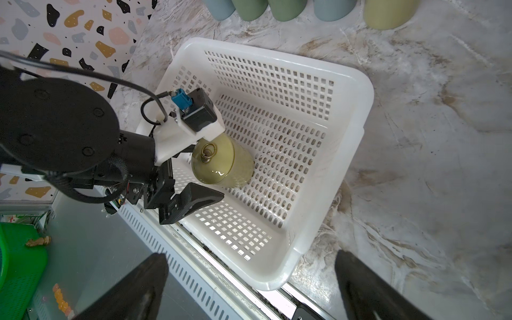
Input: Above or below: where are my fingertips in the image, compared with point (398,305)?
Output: Above
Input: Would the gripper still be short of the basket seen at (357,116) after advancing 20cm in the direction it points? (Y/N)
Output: N
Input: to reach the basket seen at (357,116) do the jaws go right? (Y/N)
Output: Y
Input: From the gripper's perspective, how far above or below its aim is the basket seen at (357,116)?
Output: Up: 3.9cm
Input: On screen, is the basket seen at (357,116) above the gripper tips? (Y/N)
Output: Y
